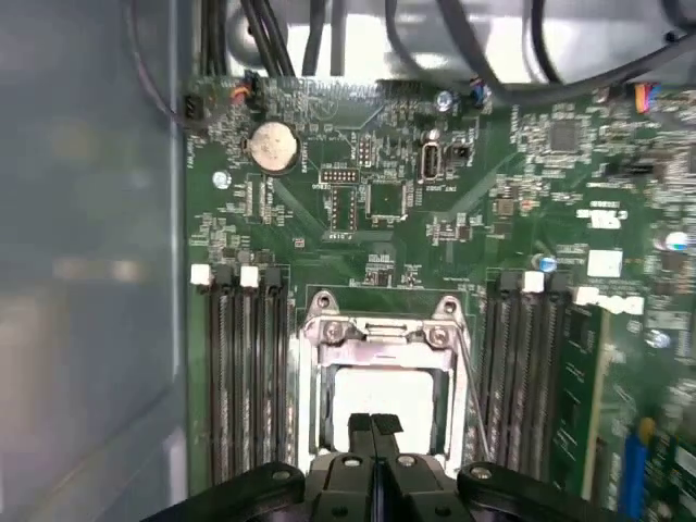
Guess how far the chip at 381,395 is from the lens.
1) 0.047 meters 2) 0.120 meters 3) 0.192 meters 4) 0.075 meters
3
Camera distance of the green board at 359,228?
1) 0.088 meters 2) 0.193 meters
2
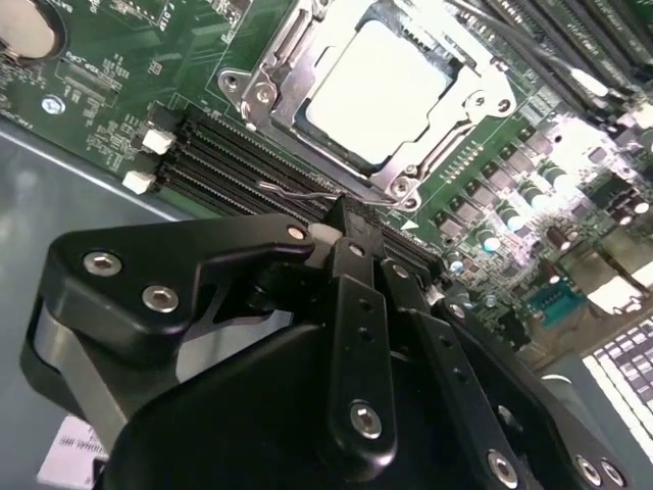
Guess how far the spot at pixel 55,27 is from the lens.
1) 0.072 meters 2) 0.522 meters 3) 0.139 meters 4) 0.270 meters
3
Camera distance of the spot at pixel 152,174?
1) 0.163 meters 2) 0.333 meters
1
